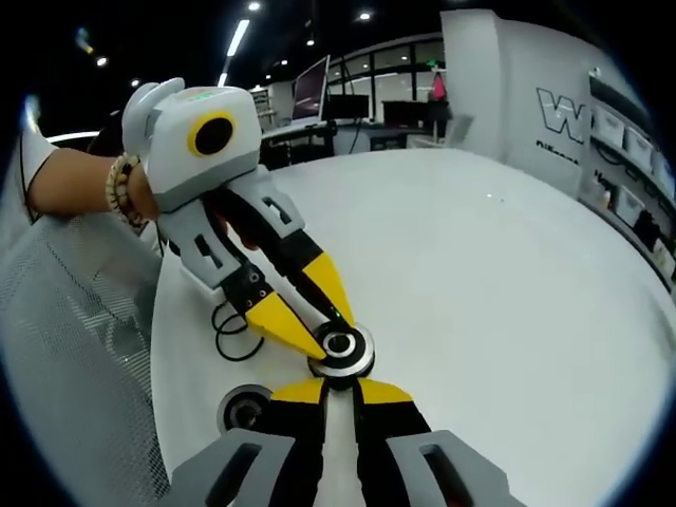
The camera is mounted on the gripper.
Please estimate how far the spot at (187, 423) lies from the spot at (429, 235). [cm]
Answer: approx. 30.2 centimeters
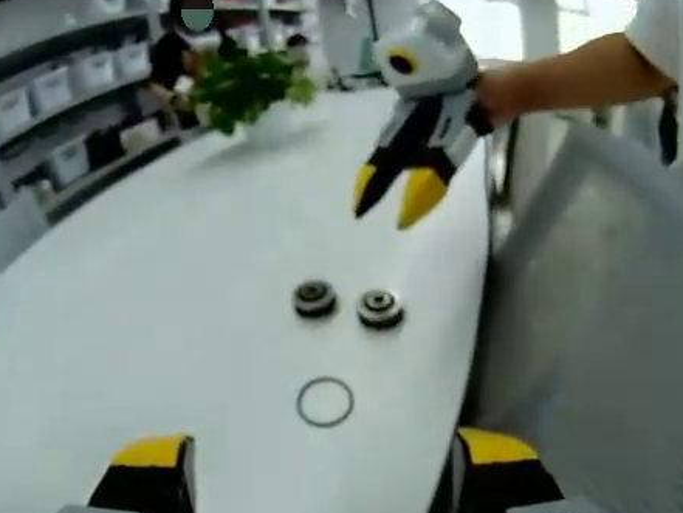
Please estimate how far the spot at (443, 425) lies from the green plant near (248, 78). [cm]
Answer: approx. 84.5 centimeters
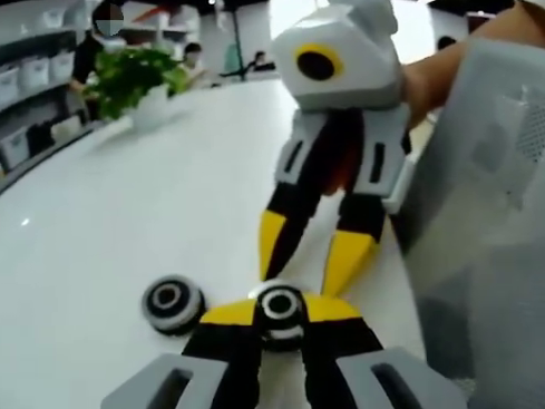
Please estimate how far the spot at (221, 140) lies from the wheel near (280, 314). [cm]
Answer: approx. 38.1 centimeters
